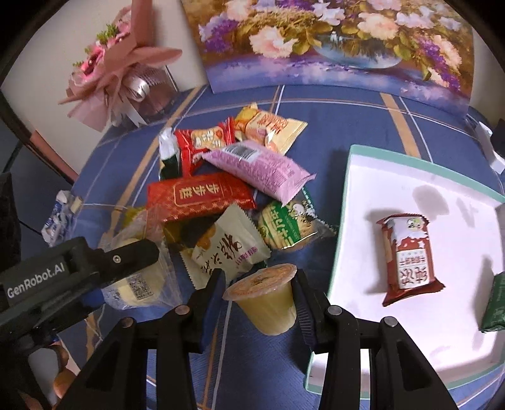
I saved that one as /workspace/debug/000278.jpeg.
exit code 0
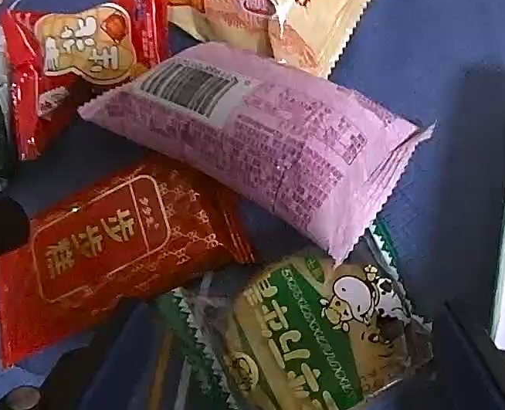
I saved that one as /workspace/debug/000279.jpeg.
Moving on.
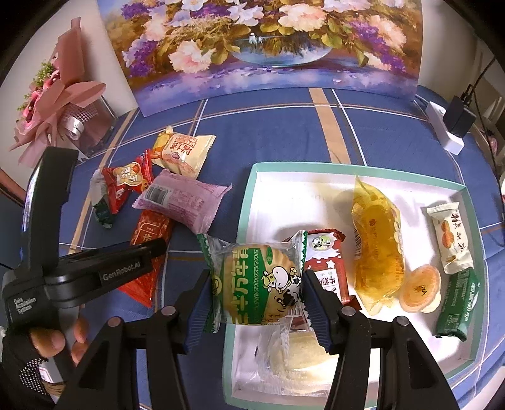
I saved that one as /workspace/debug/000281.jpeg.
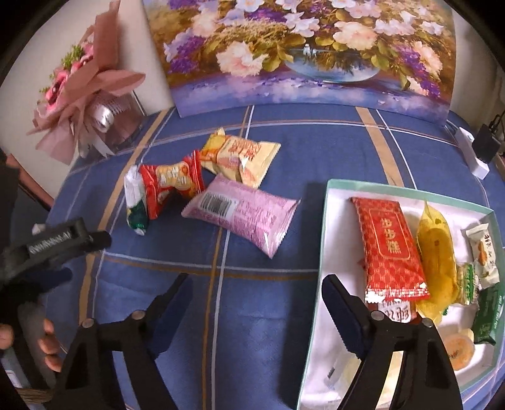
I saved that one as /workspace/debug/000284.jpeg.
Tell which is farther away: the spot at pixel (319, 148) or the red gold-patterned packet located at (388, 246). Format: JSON {"result": "spot at pixel (319, 148)"}
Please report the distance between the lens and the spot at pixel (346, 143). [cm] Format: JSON {"result_cm": 24.1}
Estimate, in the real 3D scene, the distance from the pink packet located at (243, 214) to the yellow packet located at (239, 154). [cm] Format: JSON {"result_cm": 7.5}
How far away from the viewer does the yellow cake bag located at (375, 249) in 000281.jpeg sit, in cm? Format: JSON {"result_cm": 12.8}
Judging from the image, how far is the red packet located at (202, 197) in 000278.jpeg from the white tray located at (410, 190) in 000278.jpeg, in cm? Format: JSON {"result_cm": 23.3}
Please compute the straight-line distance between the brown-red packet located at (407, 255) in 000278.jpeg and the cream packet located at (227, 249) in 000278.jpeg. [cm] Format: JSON {"result_cm": 15.5}
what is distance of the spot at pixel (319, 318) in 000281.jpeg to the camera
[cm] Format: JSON {"result_cm": 7.7}
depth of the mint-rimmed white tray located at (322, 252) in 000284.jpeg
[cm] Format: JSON {"result_cm": 15.5}
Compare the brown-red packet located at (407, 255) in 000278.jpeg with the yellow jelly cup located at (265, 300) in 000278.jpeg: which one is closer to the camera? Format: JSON {"result": "yellow jelly cup"}
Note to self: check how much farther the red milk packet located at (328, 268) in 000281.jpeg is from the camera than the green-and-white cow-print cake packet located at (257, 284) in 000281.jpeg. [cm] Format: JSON {"result_cm": 4.5}
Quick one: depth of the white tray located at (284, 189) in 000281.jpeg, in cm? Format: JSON {"result_cm": 20.7}
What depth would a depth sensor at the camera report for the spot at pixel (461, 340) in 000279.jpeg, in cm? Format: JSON {"result_cm": 8.1}
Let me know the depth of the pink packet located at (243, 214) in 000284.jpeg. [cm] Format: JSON {"result_cm": 17.4}
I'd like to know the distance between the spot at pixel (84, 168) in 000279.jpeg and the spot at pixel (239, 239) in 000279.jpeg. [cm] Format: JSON {"result_cm": 8.7}
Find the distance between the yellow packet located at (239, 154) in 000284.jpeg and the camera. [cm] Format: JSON {"result_cm": 20.6}
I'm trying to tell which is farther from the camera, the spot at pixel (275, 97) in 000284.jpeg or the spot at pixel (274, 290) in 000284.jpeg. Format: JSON {"result": "spot at pixel (275, 97) in 000284.jpeg"}
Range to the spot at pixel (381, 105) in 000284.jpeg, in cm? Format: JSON {"result_cm": 26.3}
